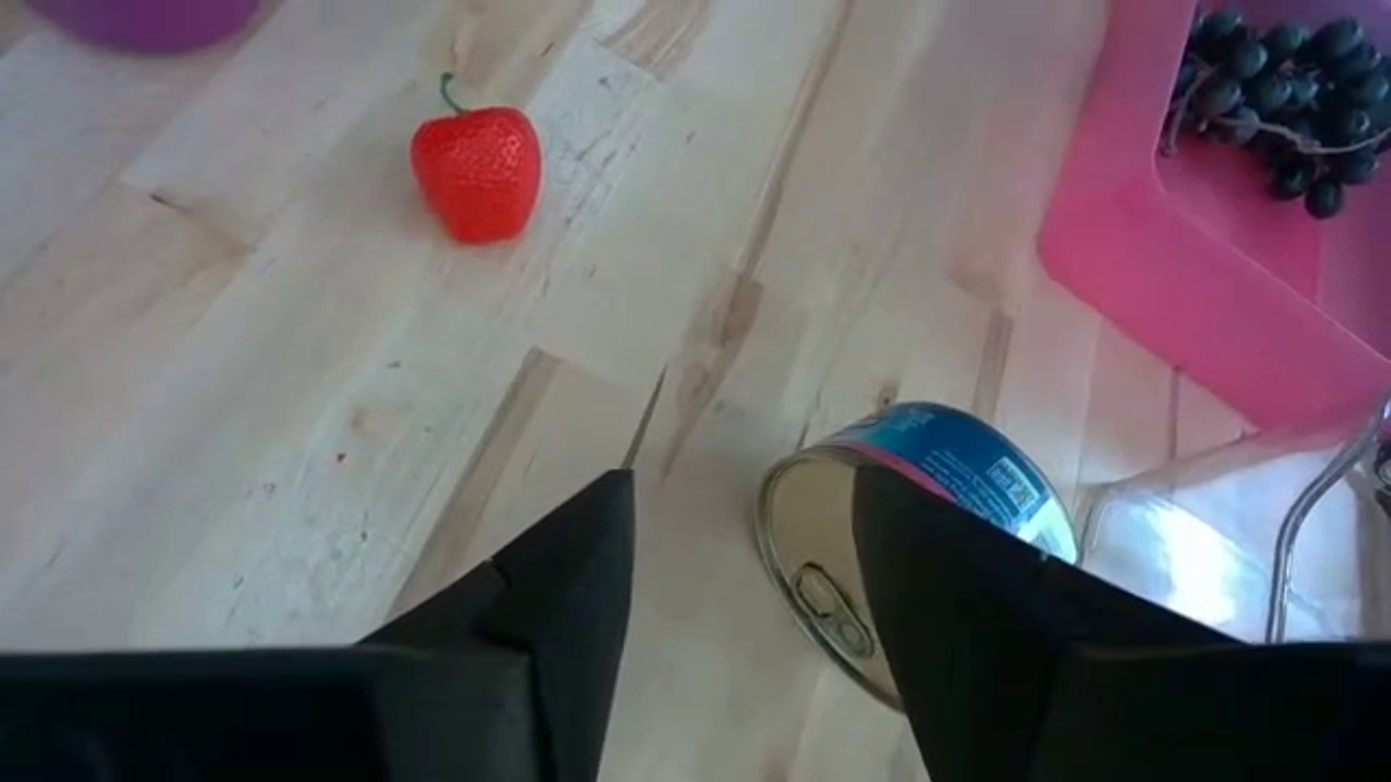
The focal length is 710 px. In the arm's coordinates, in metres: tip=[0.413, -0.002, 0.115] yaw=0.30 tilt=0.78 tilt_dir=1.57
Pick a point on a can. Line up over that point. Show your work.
Can: at (929, 442)
Going straight down, the gripper lands at: (612, 583)
Gap right in the image ≈ 0.070 m
Gap up in the image ≈ 0.032 m
Image right, in the arm's axes = (cos(yaw), sin(yaw)) = (cos(0.30), sin(0.30)) = (0.955, 0.296)
Image up, in the arm's axes = (-sin(yaw), cos(yaw)) = (-0.296, 0.955)
Move = gap right · image right + gap up · image up = 0.070 · (0.955, 0.296) + 0.032 · (-0.296, 0.955) = (0.057, 0.051) m
New position = tip + move = (0.413, -0.002) + (0.057, 0.051) = (0.470, 0.049) m
Length of the move = √(0.057² + 0.051²) = 0.076 m
Lined up before moving (within 0.02 m)? 0.076 ≥ 0.02, so no
